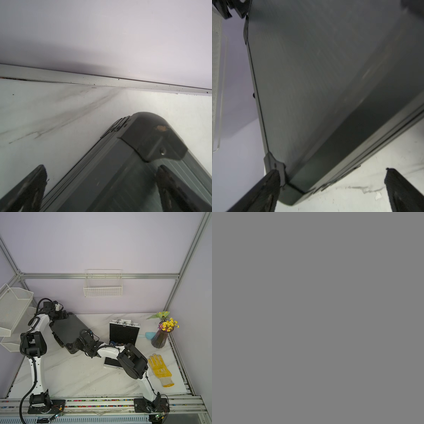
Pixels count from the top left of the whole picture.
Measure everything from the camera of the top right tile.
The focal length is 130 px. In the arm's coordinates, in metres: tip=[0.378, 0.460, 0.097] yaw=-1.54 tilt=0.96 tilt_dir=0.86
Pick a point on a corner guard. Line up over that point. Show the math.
Corner guard: at (275, 163)
Where the gripper would land: (332, 176)
Gap right in the picture ≈ -0.051 m
Gap up in the picture ≈ 0.002 m
Picture right, in the arm's axes = (cos(yaw), sin(yaw)) = (cos(-1.54), sin(-1.54)) = (0.031, -1.000)
Picture up, in the arm's axes = (-sin(yaw), cos(yaw)) = (1.000, 0.031)
Move = gap right × picture right + gap up × picture up = -0.051 × (0.031, -1.000) + 0.002 × (1.000, 0.031) = (0.000, 0.051) m
New position = tip + move = (0.378, 0.460) + (0.000, 0.051) = (0.378, 0.511) m
Distance to move = √(0.000² + 0.051²) = 0.051 m
Already lined up (within 0.02 m)? 0.051 ≥ 0.02, so no
